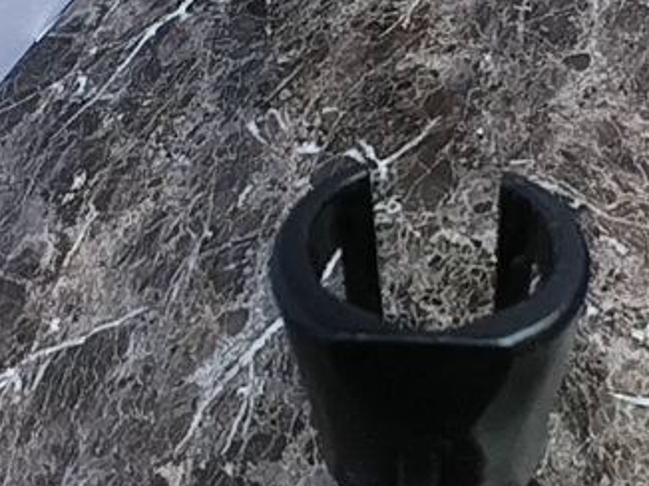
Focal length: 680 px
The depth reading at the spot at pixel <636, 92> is 353 mm.
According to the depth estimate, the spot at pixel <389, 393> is 82 mm from the camera.
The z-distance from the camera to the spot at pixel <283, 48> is 457 mm.
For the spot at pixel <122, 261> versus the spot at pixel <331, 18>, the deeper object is the spot at pixel <331, 18>.
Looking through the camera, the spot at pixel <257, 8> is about 494 mm away.
